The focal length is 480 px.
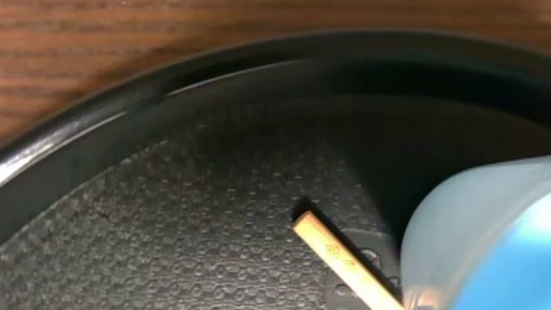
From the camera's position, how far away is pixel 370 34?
13.3 cm

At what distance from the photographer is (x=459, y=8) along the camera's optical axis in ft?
0.509

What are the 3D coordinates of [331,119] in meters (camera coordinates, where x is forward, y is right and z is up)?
(0.148, 0.018, 0.011)

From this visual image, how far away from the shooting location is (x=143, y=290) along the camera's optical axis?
146 millimetres

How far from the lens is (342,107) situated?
0.484ft

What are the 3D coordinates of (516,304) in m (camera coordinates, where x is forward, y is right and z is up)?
(0.141, 0.077, -0.048)

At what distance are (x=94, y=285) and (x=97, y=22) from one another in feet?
0.254

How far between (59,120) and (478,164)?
0.124 metres

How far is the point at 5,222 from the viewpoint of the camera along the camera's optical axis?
139mm

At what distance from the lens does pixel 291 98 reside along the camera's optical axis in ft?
0.473

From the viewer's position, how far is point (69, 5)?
0.150 m

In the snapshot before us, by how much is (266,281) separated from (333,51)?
0.072m

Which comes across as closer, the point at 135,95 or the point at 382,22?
the point at 135,95

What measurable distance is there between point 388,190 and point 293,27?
60 millimetres

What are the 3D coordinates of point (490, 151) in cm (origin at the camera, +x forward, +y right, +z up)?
(15.0, 7.1, 0.1)

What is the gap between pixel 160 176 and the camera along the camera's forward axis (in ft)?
0.478

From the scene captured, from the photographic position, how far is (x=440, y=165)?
14.9cm

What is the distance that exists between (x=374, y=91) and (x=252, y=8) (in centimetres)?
4.6

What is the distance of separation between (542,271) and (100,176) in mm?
137
